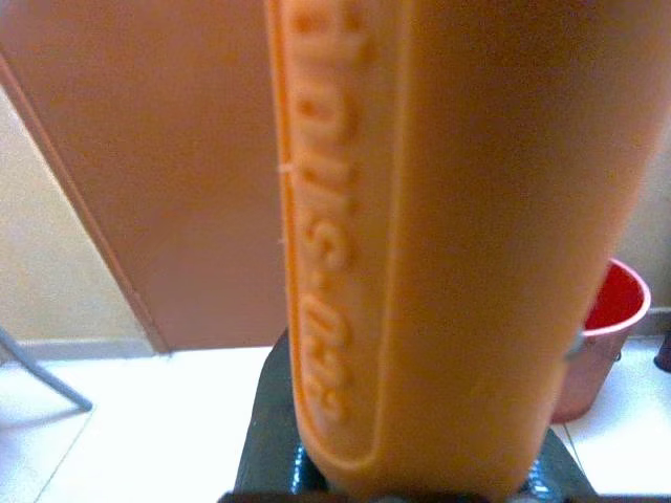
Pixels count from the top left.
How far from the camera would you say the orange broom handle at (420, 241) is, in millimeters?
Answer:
53
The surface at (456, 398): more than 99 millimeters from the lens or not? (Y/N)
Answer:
N.
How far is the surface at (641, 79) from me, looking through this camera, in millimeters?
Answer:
43
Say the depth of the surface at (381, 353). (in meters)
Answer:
0.061
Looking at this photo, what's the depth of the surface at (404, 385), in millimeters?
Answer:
62
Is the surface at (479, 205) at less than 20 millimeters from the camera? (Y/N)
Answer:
N.
